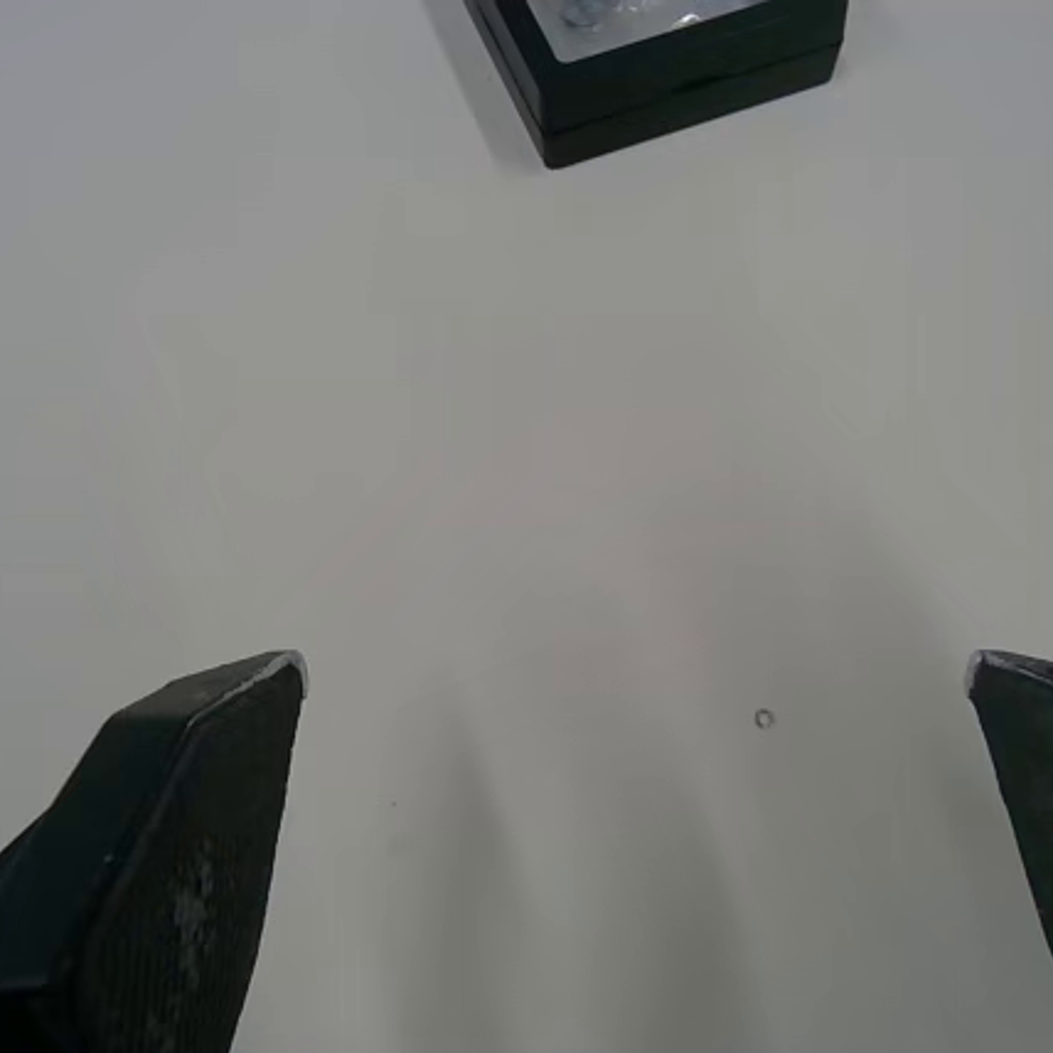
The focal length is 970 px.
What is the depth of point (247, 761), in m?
0.083
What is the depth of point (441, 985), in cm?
14.4
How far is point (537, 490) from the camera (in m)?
0.177
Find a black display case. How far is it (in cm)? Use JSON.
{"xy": [594, 92], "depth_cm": 19.5}
